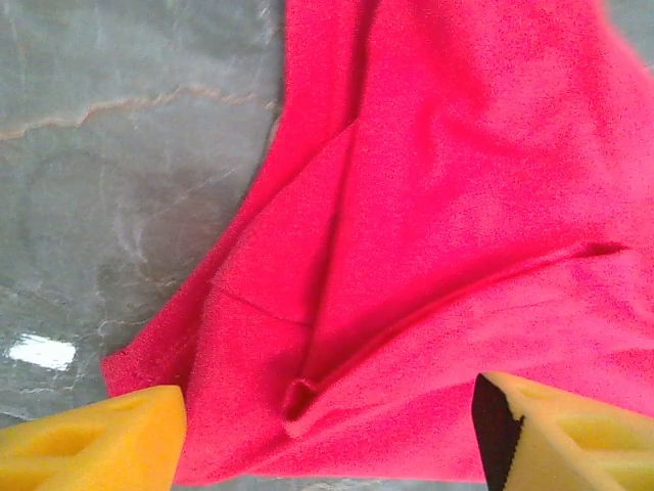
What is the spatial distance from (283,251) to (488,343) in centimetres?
9.0

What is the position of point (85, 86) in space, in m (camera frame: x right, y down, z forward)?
(-0.073, -0.049, 0.123)

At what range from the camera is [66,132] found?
0.123 metres

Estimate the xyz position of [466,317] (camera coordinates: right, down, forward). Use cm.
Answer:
(5.4, 2.7, 15.0)

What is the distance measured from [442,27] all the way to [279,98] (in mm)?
62

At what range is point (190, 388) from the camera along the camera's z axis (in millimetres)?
132

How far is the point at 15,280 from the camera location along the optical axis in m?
0.123

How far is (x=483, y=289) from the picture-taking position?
0.150 m

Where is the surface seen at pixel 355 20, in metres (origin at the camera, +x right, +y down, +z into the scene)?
(0.012, -0.081, 0.143)

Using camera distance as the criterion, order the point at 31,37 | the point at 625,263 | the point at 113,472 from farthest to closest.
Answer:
the point at 625,263
the point at 31,37
the point at 113,472

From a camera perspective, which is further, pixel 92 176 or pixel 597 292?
pixel 597 292

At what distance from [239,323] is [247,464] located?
5.1cm

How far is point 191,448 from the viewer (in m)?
0.132

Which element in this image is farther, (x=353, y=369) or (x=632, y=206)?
(x=632, y=206)

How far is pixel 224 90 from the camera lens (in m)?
0.135

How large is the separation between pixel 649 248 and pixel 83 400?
241 millimetres

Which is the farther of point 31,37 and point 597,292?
point 597,292

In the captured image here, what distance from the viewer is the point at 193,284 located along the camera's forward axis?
0.137 metres

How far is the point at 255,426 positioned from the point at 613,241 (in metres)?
0.159

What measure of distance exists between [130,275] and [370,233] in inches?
3.27

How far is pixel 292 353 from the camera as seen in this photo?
0.142 metres

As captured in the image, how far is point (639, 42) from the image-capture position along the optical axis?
19.0cm

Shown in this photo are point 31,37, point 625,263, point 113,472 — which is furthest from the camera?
point 625,263
